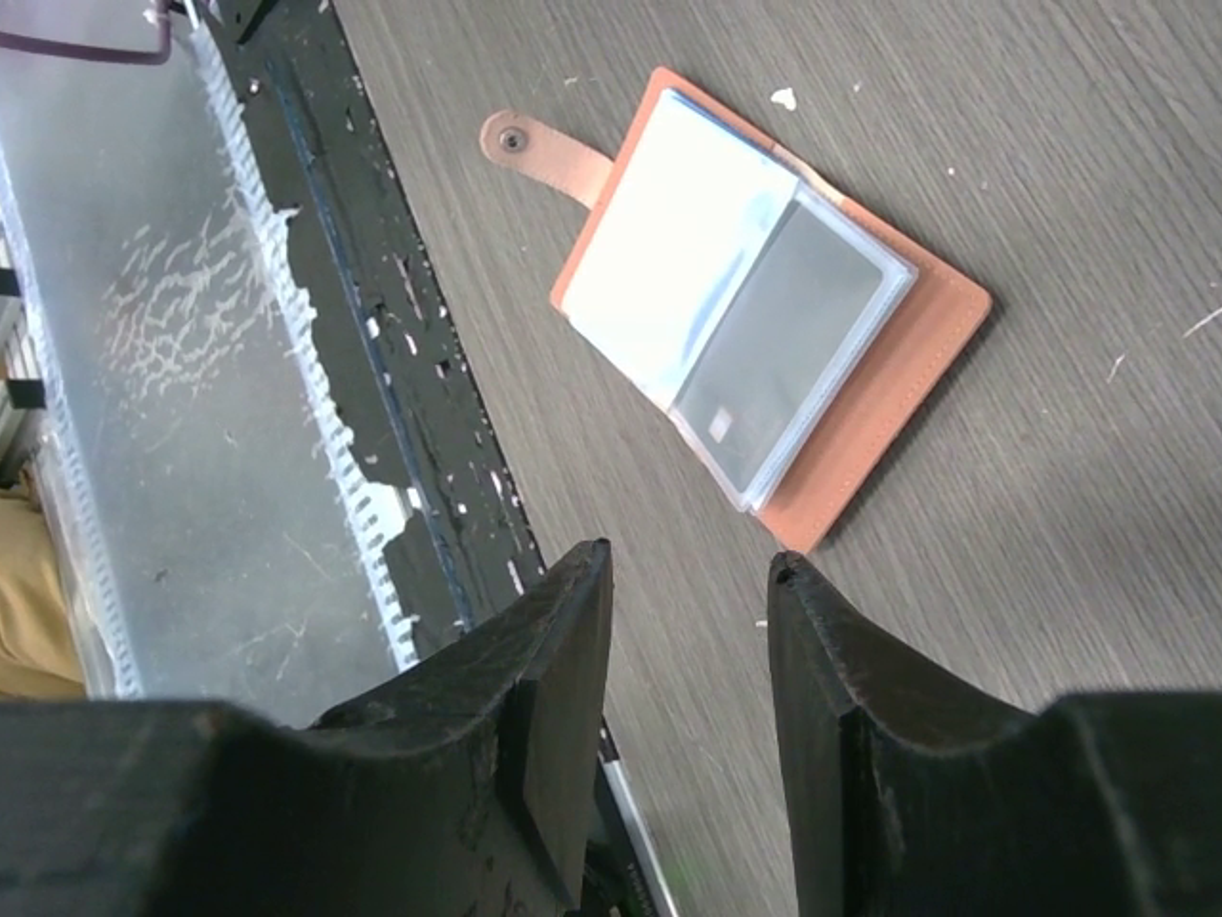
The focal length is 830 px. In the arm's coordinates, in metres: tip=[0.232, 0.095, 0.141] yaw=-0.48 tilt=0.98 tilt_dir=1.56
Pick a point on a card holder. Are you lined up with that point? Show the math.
Card holder: at (940, 314)
Going straight down, the gripper lands at: (929, 509)
Gap right in the image ≈ 0.008 m
Gap up in the image ≈ 0.058 m
Image right, in the arm's axes = (cos(yaw), sin(yaw)) = (cos(-0.48), sin(-0.48)) = (0.887, -0.462)
Image up, in the arm's axes = (-sin(yaw), cos(yaw)) = (0.462, 0.887)
Move = gap right · image right + gap up · image up = 0.008 · (0.887, -0.462) + 0.058 · (0.462, 0.887) = (0.034, 0.048) m
New position = tip + move = (0.232, 0.095) + (0.034, 0.048) = (0.266, 0.143) m
Distance to move = √(0.034² + 0.048²) = 0.059 m
Lined up (within 0.02 m)? 0.059 ≥ 0.02, so no
